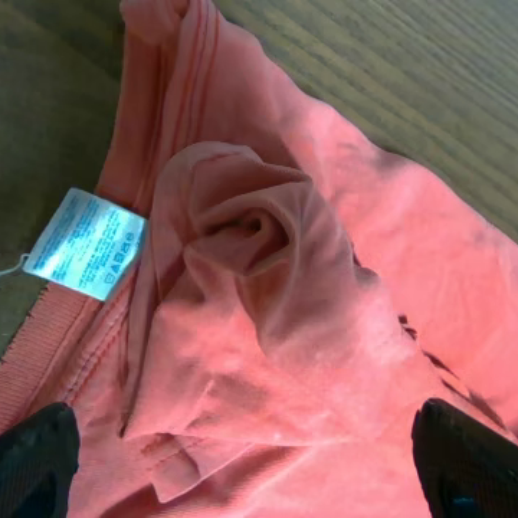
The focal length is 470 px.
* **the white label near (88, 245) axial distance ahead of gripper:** 7.1 centimeters.
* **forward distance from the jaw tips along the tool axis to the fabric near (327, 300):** 5.5 centimeters.
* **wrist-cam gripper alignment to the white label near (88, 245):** Left 5.2 centimeters, then up 0.8 centimeters.
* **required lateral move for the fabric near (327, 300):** Right.
